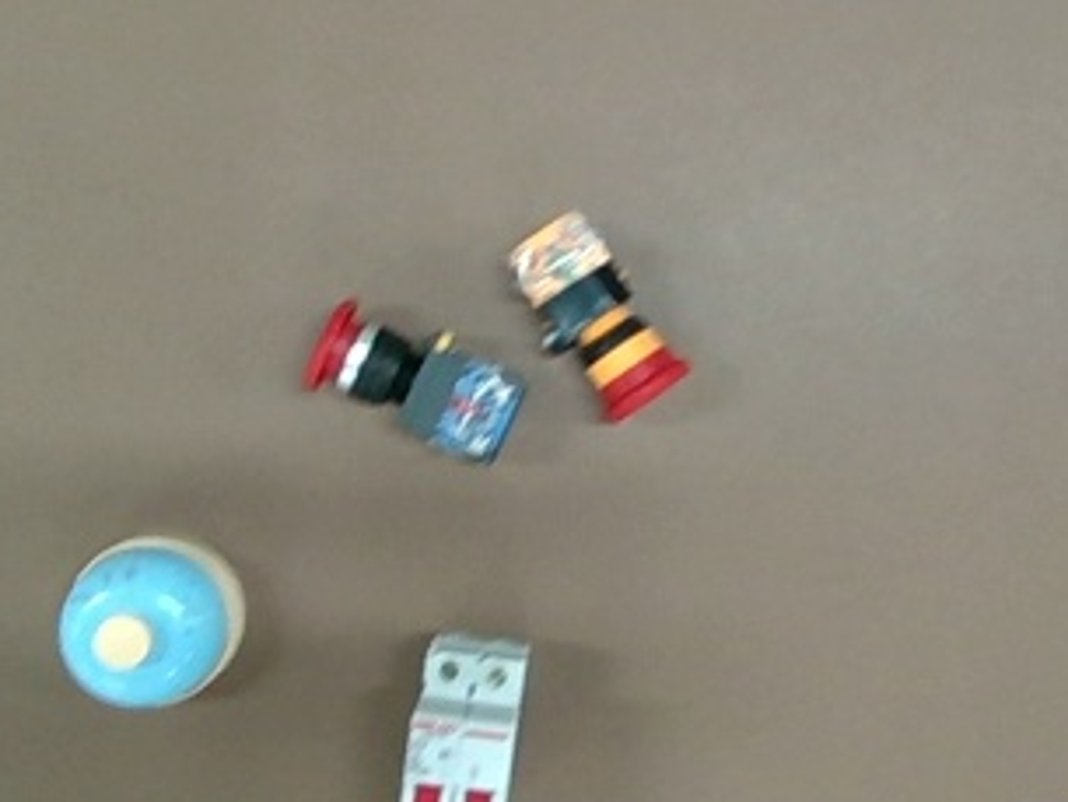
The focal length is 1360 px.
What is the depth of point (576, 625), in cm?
53.4
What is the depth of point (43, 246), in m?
0.517
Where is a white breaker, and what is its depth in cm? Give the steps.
Pixel: (456, 782)
Opposite edges: (411, 743), (511, 757)
Apparent span = √((511 - 411)² + (757 - 743)²) = 101 px
True span ≈ 3.5 cm
Distance = focal length · true span / apparent span = 1360 · 3.5 / 101 = 47.1 cm
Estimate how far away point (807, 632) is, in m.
0.540
